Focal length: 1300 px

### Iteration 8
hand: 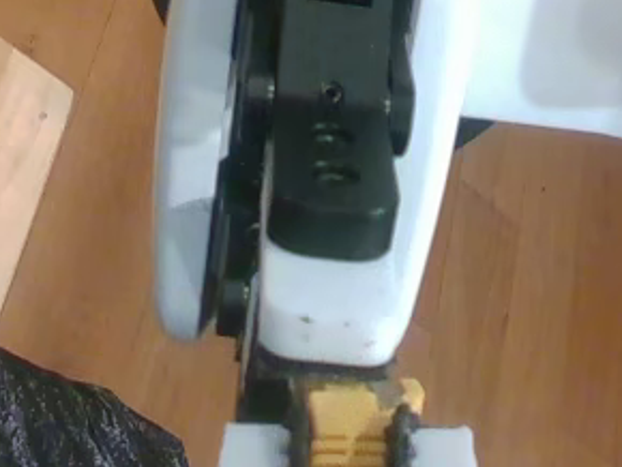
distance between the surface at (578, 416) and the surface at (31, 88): 2.01 m.
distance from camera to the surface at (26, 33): 1.74 m.
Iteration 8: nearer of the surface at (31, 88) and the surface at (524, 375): The surface at (31, 88).

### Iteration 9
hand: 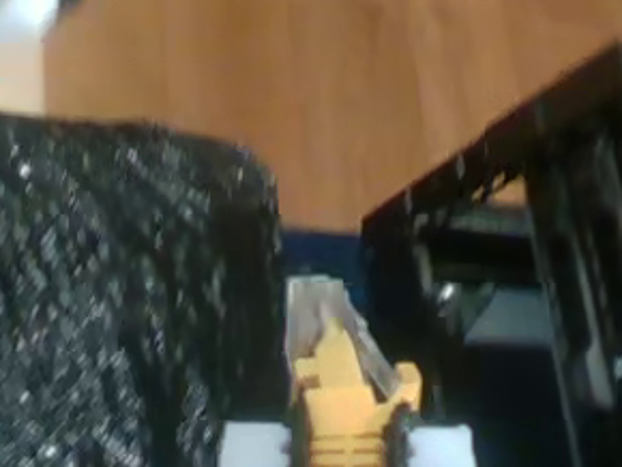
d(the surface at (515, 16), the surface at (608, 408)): 1.63 m.
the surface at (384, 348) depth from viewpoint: 0.66 m.
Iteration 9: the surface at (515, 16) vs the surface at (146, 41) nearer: The surface at (146, 41).

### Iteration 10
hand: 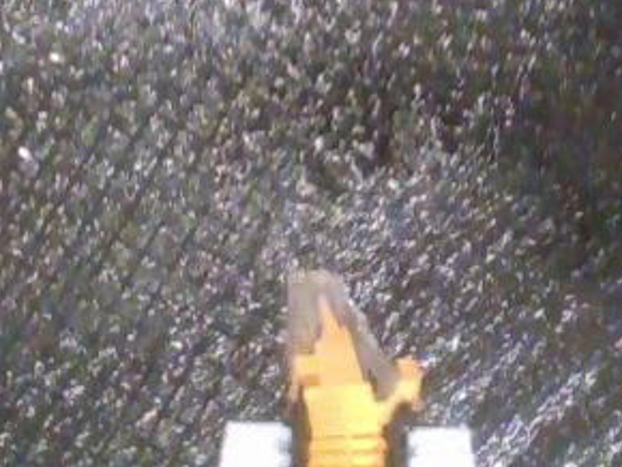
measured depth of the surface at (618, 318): 0.37 m.
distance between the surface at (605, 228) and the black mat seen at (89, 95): 0.15 m.
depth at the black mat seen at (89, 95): 0.36 m.
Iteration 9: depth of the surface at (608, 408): 0.49 m.
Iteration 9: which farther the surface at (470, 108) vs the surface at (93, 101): The surface at (470, 108).

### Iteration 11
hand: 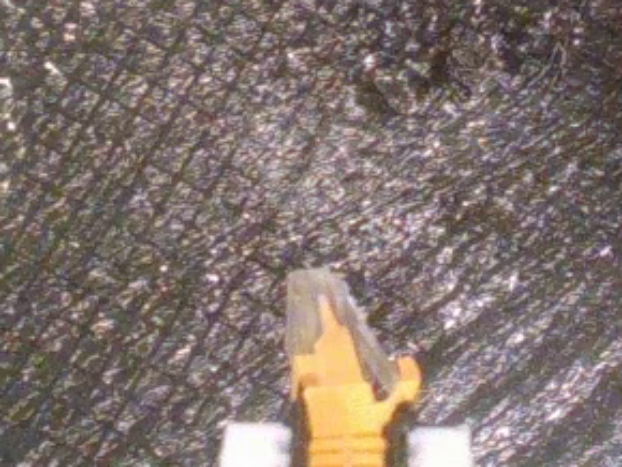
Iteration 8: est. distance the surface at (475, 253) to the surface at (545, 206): 0.30 m.
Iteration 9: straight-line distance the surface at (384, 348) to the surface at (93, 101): 1.03 m.
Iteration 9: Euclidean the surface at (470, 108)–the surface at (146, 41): 0.52 m.
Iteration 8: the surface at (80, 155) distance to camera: 1.76 m.
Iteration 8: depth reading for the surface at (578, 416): 2.56 m.
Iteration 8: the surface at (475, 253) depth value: 2.40 m.
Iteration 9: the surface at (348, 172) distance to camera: 1.77 m.
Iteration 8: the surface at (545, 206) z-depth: 2.62 m.
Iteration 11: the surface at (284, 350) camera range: 0.34 m.
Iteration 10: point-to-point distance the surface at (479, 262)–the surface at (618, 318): 0.04 m.
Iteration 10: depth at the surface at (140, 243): 0.36 m.
